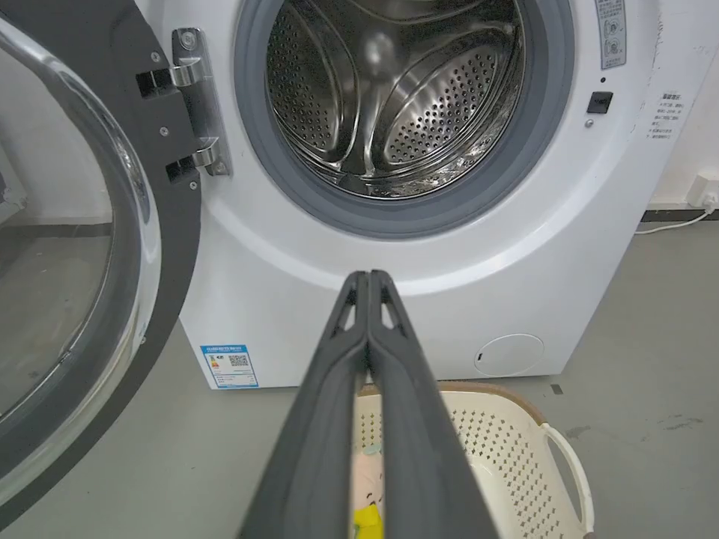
**Question:** In this picture, how far from the camera is point 457,177? A rough figure will do.
**Answer:** 465 mm

**Question:** From the camera's point of view, which is nearer: point 76,278 or point 125,477?
**Answer:** Point 76,278

**Question:** Quick one: depth of point 295,188? A rough figure will do.
**Answer:** 419 mm

**Question:** Is point 673,316 more than 1600 mm from where the picture was taken? Return a boolean.
**Answer:** False

**Question:** Distance of point 76,278 relative to point 457,177? A rough figure will do.
**Answer:** 409 mm

**Question:** Could you work out the distance between point 295,188 and point 679,407? A rough figure will do.
**Answer:** 739 mm

**Question:** For point 106,234 and point 679,407, whose distance to the camera is larger?
**Answer:** Point 679,407

